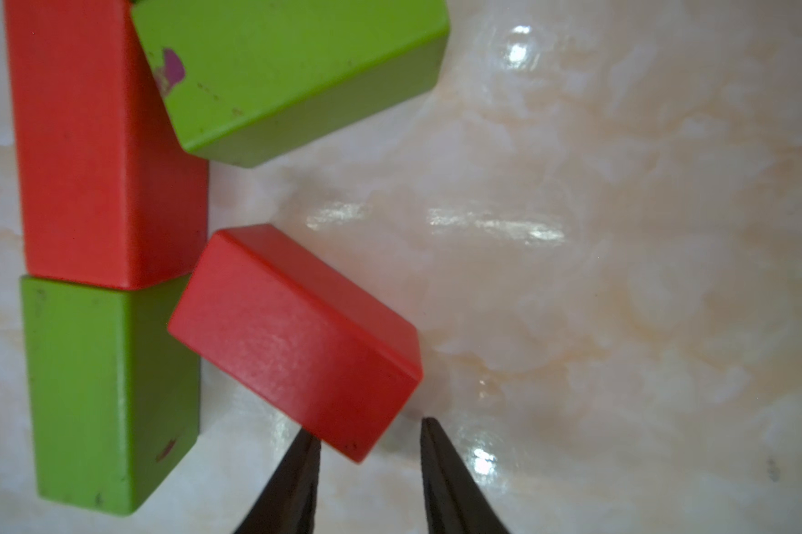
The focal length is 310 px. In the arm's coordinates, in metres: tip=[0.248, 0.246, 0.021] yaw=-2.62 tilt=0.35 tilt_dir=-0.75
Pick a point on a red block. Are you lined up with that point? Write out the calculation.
Red block: at (275, 317)
Going straight down, the gripper lands at: (372, 411)
Offset right in the image ≈ -0.019 m
Offset up in the image ≈ 0.042 m
Image right, in the arm's axes = (cos(yaw), sin(yaw)) = (cos(-2.62), sin(-2.62)) = (-0.867, -0.498)
Image up, in the arm's axes = (-sin(yaw), cos(yaw)) = (0.498, -0.867)
Move = offset right · image right + offset up · image up = -0.019 · (-0.867, -0.498) + 0.042 · (0.498, -0.867) = (0.037, -0.027) m
New position = tip + move = (0.248, 0.246) + (0.037, -0.027) = (0.285, 0.219) m
Distance to move = √(0.037² + (-0.027)²) = 0.046 m
Lined up (within 0.02 m)? 0.046 ≥ 0.02, so no
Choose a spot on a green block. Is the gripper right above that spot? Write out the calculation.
Green block: at (271, 73)
Going straight down, the gripper lands at: (372, 411)
Offset right in the image ≈ -0.020 m
Offset up in the image ≈ 0.091 m
Image right, in the arm's axes = (cos(yaw), sin(yaw)) = (cos(-2.62), sin(-2.62)) = (-0.867, -0.498)
Image up, in the arm's axes = (-sin(yaw), cos(yaw)) = (0.498, -0.867)
Move = offset right · image right + offset up · image up = -0.020 · (-0.867, -0.498) + 0.091 · (0.498, -0.867) = (0.063, -0.069) m
New position = tip + move = (0.248, 0.246) + (0.063, -0.069) = (0.311, 0.177) m
Distance to move = √(0.063² + (-0.069)²) = 0.093 m
Lined up (within 0.02 m)? 0.093 ≥ 0.02, so no
